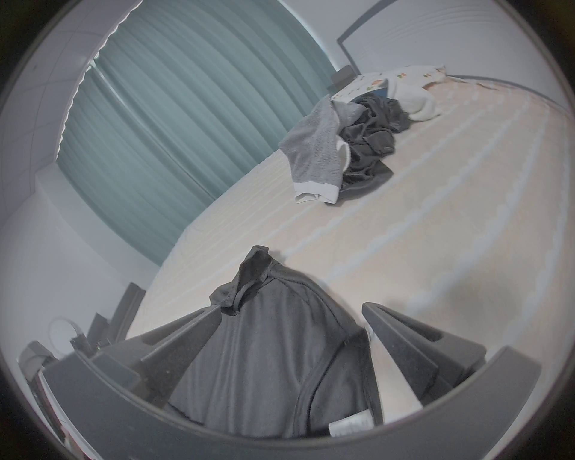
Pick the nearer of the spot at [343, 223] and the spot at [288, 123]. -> The spot at [343, 223].
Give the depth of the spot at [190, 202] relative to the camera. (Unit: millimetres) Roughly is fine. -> 1556 millimeters.
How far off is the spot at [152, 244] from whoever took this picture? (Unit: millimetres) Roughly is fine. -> 1802 millimeters.
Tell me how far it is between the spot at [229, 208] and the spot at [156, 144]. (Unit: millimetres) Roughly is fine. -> 1350 millimeters.
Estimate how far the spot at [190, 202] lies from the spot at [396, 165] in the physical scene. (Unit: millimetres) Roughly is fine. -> 1854 millimeters.
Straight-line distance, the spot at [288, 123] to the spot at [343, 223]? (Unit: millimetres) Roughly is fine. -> 1428 millimeters.
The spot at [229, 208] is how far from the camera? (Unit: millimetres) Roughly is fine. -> 684 millimeters.
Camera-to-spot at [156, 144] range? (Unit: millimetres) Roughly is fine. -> 1129 millimeters.
